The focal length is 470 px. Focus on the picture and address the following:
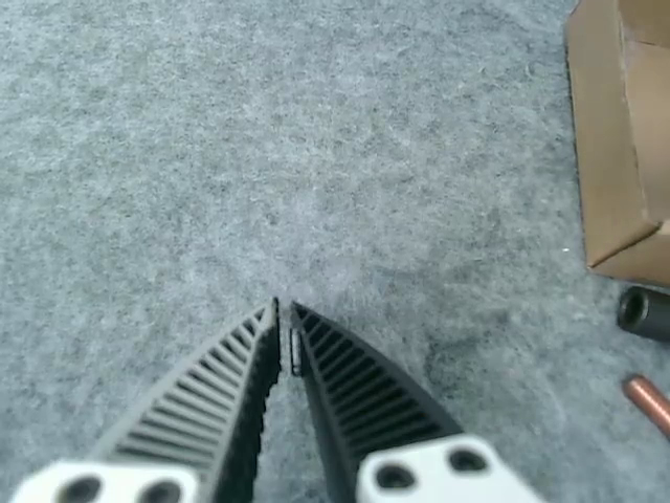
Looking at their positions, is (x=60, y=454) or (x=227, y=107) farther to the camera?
(x=227, y=107)

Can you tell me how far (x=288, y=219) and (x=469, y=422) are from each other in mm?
100

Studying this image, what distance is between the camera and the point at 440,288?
0.181 meters

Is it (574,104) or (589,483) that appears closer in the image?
(589,483)

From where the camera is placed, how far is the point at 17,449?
144mm

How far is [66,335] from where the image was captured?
161 mm

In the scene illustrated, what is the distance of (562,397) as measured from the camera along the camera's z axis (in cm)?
16.6

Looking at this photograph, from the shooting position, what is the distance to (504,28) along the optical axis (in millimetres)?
257

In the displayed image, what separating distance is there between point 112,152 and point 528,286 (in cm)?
17.7

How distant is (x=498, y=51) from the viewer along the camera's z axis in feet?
0.814

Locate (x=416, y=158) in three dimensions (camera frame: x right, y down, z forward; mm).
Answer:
(37, -42, 210)

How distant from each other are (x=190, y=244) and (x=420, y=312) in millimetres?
91

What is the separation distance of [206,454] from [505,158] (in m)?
0.184

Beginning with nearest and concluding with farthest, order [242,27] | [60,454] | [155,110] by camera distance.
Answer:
[60,454], [155,110], [242,27]

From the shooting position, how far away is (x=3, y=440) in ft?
0.476

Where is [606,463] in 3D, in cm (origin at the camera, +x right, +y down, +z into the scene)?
(9.1, 7.0, 15.8)

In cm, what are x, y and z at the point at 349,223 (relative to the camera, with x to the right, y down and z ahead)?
(0.6, -1.2, 19.1)

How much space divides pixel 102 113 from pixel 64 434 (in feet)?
0.430

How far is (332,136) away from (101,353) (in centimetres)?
12.7

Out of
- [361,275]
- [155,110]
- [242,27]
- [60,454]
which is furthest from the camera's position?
[242,27]

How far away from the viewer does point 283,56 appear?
23.2 cm

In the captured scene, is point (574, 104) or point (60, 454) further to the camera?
point (574, 104)

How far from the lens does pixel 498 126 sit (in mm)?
224
